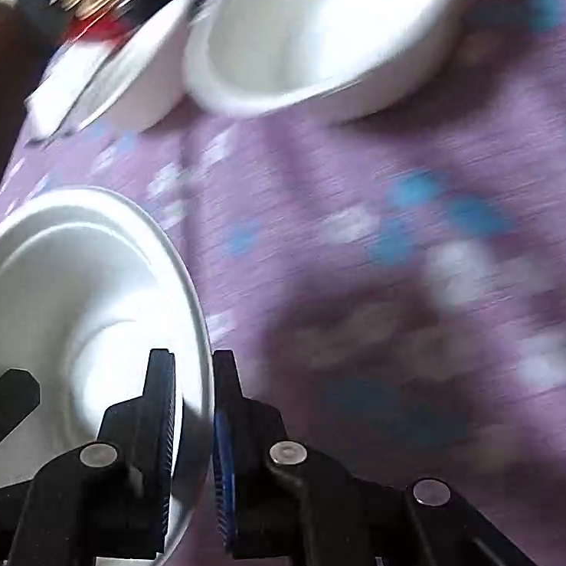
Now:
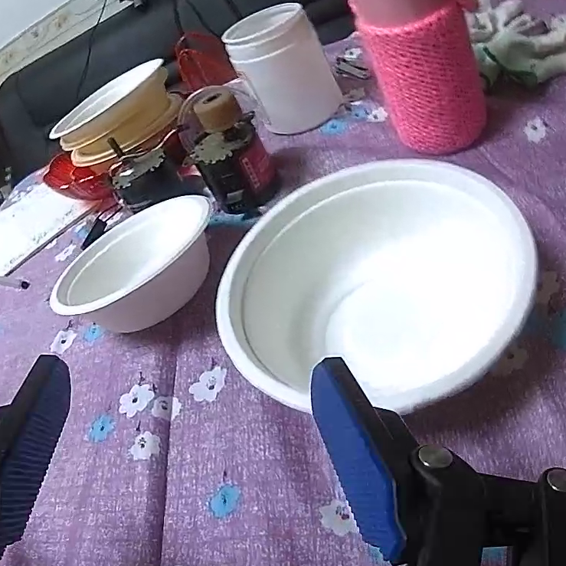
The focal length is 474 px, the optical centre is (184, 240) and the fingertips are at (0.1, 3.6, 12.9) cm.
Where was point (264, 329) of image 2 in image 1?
[247, 70]
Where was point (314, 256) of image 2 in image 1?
[280, 3]
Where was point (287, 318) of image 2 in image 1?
[270, 58]
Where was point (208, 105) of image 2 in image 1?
out of view
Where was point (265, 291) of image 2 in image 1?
[242, 42]
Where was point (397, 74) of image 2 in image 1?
out of view
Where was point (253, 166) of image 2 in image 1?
out of view
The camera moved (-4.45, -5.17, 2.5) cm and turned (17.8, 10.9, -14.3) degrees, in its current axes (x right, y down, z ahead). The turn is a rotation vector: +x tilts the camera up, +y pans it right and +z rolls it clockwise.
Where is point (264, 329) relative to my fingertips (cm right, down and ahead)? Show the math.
Same point in image 1: (247, 70)
Lens distortion: too large to triangulate
Depth by eye ≈ 22.9 cm
Right of the camera = (x - centre x) * depth / focal length = (264 - 184) * 22.9 / 474 = 3.9 cm
Down from the camera = (y - centre y) * depth / focal length = (329 - 240) * 22.9 / 474 = 4.3 cm
From the fingertips = (right, down, depth) - fingertips = (3.9, 4.3, 22.9) - (0.1, 3.6, 12.9) = (3.8, 0.7, 10.0) cm
If I closed now, would that point be between the fingertips? no
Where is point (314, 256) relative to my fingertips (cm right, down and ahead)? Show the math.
Same point in image 1: (280, 3)
Lens distortion: too large to triangulate
Depth by eye ≈ 25.8 cm
Right of the camera = (x - centre x) * depth / focal length = (314 - 184) * 25.8 / 474 = 7.1 cm
Down from the camera = (y - centre y) * depth / focal length = (256 - 240) * 25.8 / 474 = 0.9 cm
From the fingertips = (right, down, depth) - fingertips = (7.1, 0.9, 25.8) - (0.1, 3.6, 12.9) = (7.0, -2.7, 12.9) cm
If I closed now, would that point be between the fingertips? no
